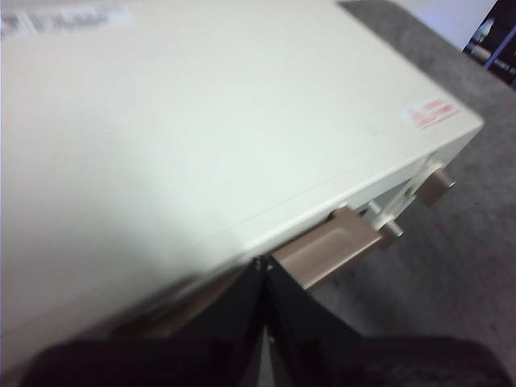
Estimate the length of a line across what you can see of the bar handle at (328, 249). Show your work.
Real size ≈ 2.3 cm
Edges: (315, 229), (340, 266)
Size in pixels = √((340 − 315)² + (266 − 229)²) = 45 px
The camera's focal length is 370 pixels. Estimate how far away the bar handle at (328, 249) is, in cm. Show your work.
Distance from the camera = focal length × real size / size in pixels = 370 × 2.3 / 45 = 18.9 cm
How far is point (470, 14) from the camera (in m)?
1.260
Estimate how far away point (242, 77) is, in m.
0.234
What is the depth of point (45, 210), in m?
0.150
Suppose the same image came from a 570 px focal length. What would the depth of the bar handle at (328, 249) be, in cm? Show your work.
Distance from the camera = focal length × real size / size in pixels = 570 × 2.3 / 45 = 29.1 cm
